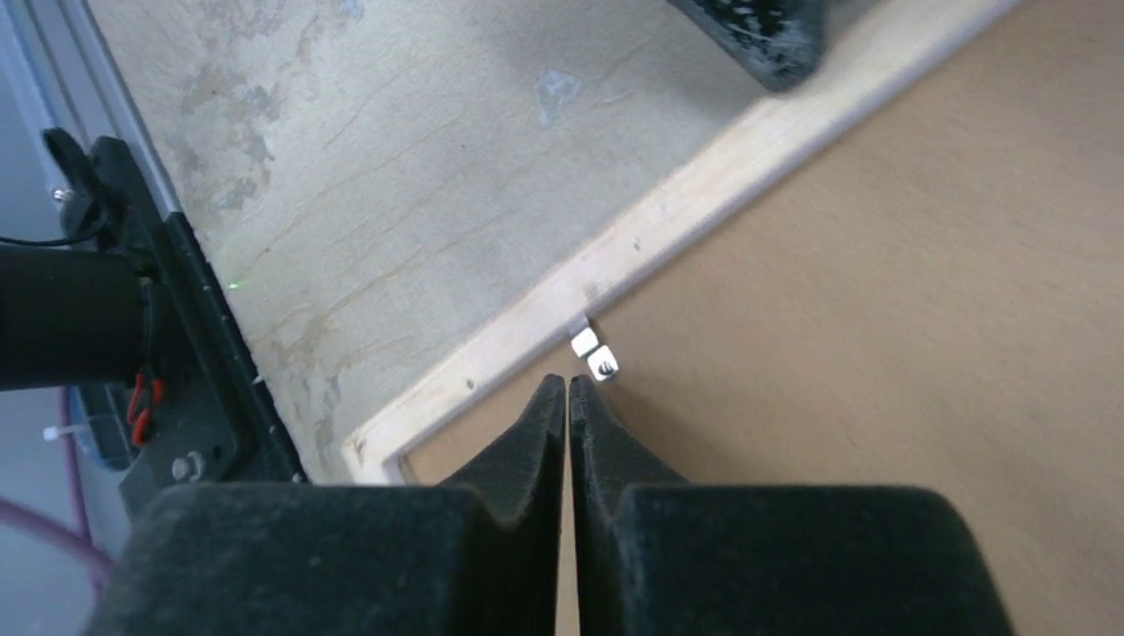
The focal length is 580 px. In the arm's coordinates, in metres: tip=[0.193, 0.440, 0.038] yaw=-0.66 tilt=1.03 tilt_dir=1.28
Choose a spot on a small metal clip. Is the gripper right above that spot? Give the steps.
Small metal clip: pixel (593, 351)
Spot straight below the gripper: (589, 383)
Gap right in the image ≈ 0.000 m
Gap up in the image ≈ 0.009 m
Image right, in the arm's axes = (cos(yaw), sin(yaw)) = (cos(-0.66), sin(-0.66)) = (0.790, -0.613)
Image up, in the arm's axes = (-sin(yaw), cos(yaw)) = (0.613, 0.790)
Move = gap right * image right + gap up * image up = 0.000 * (0.790, -0.613) + 0.009 * (0.613, 0.790) = (0.006, 0.007) m
Target = tip + move = (0.193, 0.440) + (0.006, 0.007) = (0.199, 0.447) m
Length of the move = sqrt(0.006^2 + 0.007^2) = 0.009 m
Lined up (within 0.02 m)? 0.009 < 0.02, so yes
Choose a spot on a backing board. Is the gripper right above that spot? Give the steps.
Backing board: pixel (862, 331)
Spot straight below the gripper: (589, 383)
Gap right in the image ≈ 0.068 m
Gap up in the image ≈ 0.014 m
Image right, in the arm's axes = (cos(yaw), sin(yaw)) = (cos(-0.66), sin(-0.66)) = (0.790, -0.613)
Image up, in the arm's axes = (-sin(yaw), cos(yaw)) = (0.613, 0.790)
Move = gap right * image right + gap up * image up = 0.068 * (0.790, -0.613) + 0.014 * (0.613, 0.790) = (0.062, -0.031) m
Target = tip + move = (0.193, 0.440) + (0.062, -0.031) = (0.255, 0.409) m
Length of the move = sqrt(0.062^2 + (-0.031)^2) = 0.069 m
Lined up (within 0.02 m)? 0.069 >= 0.02, so no
